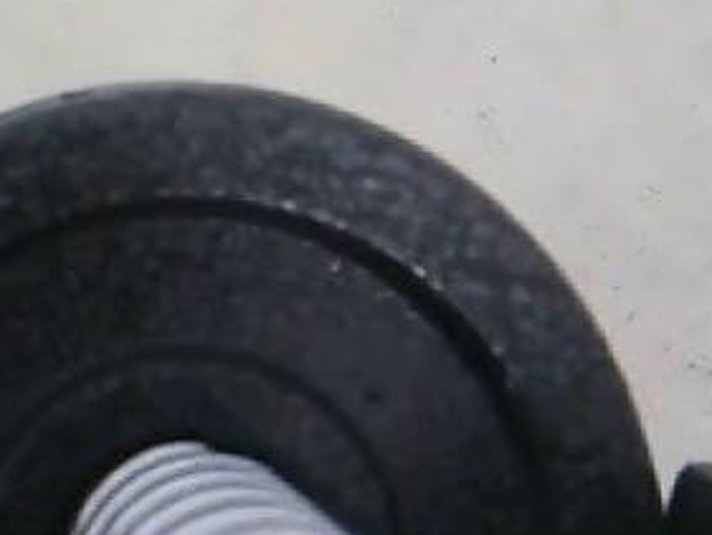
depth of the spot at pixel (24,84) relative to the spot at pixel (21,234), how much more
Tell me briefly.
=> Close to 41.0 cm.
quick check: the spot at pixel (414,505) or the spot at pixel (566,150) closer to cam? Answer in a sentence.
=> The nearer one is the spot at pixel (414,505).
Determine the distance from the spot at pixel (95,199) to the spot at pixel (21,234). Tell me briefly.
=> Straight line: 0.6 cm.
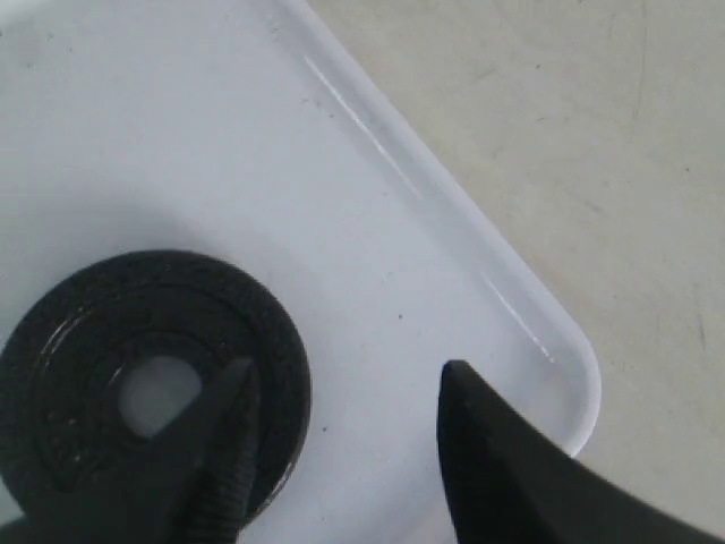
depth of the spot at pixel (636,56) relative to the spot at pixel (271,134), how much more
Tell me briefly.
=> Close to 4.9 cm.
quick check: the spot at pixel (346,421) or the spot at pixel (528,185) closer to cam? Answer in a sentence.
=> The nearer one is the spot at pixel (346,421).
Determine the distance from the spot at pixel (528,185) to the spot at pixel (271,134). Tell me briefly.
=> Straight line: 10.7 cm.
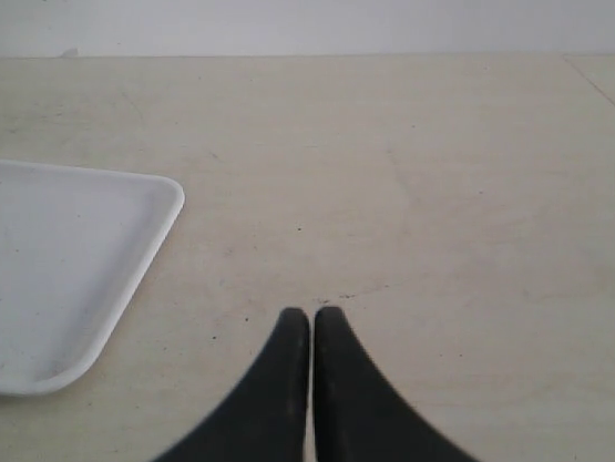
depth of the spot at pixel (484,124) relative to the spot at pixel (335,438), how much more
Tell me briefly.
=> Close to 44.7 cm.
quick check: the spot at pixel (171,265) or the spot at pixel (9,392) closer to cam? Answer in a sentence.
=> The nearer one is the spot at pixel (9,392).
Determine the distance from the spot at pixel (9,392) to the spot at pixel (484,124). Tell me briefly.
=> Straight line: 43.6 cm.
